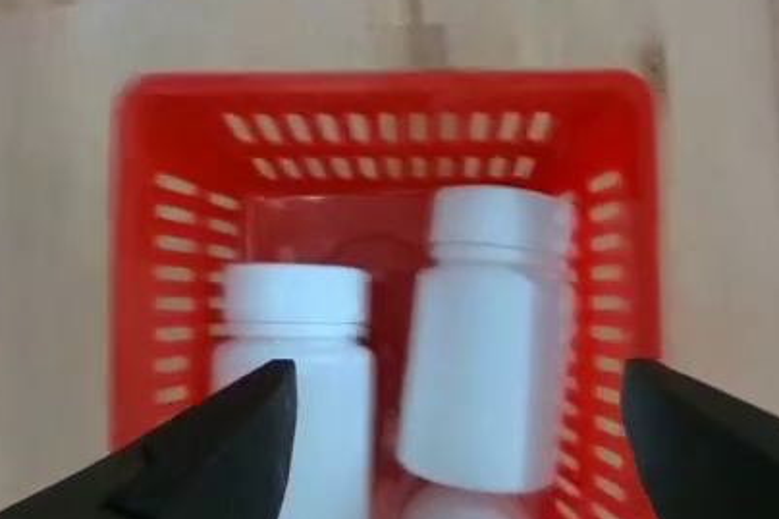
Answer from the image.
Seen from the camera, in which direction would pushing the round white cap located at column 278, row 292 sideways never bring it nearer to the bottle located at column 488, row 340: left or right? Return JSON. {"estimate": "left"}
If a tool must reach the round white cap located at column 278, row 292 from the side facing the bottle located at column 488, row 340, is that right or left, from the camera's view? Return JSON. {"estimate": "right"}
